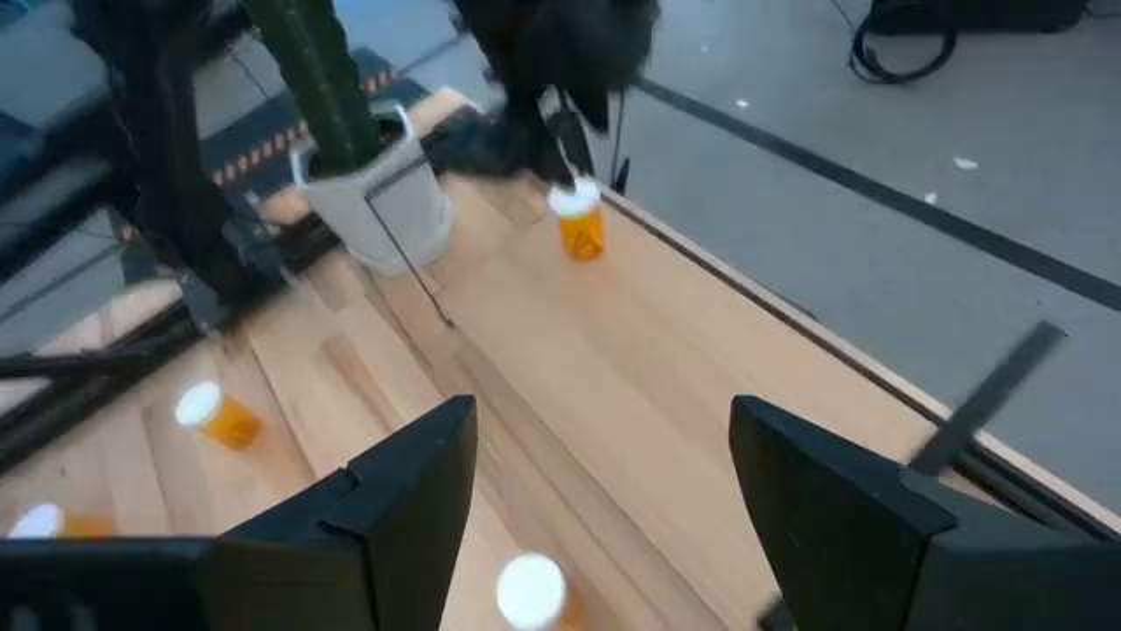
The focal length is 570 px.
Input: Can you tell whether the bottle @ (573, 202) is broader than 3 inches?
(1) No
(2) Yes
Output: (1) No
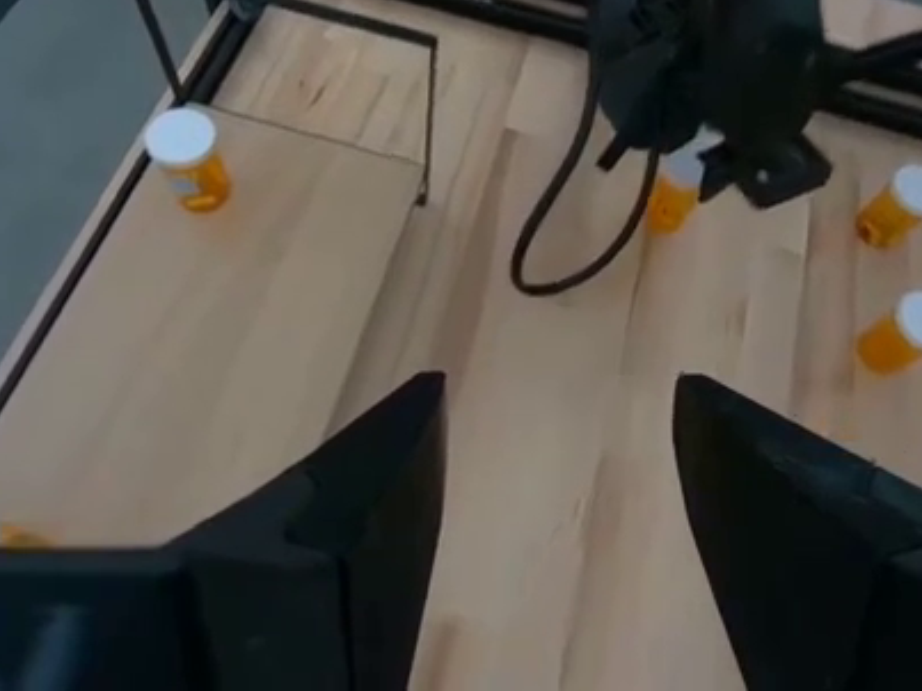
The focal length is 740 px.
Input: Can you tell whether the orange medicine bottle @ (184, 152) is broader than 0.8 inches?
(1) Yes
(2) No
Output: (1) Yes
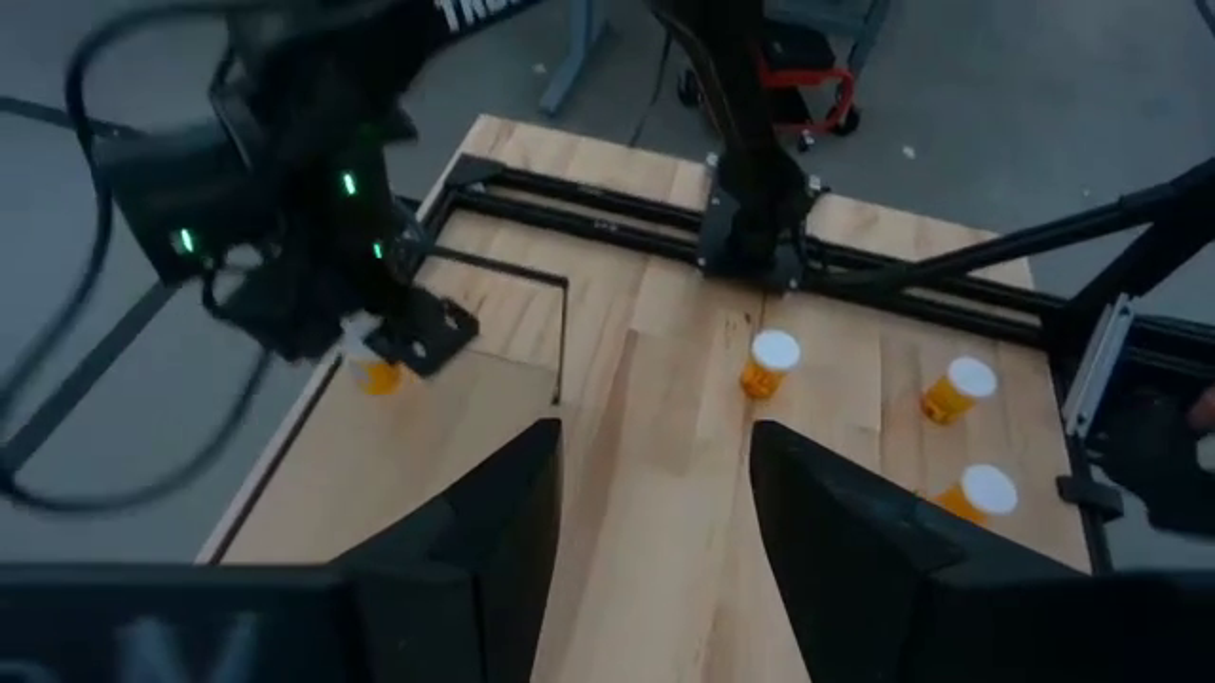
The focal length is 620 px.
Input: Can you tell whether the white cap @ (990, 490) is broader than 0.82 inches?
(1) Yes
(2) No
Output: (1) Yes
